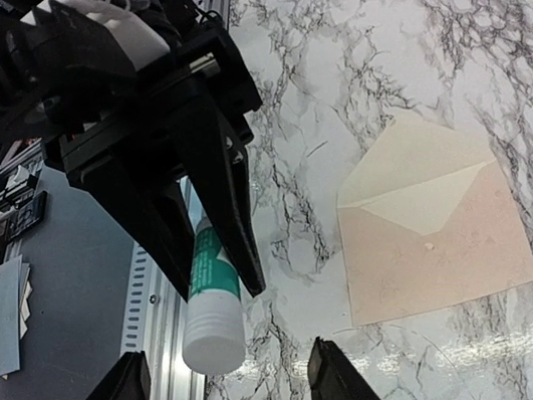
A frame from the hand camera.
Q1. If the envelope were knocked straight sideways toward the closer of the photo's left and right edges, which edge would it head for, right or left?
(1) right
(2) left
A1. 1

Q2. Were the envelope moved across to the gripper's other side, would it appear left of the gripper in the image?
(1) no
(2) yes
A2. 2

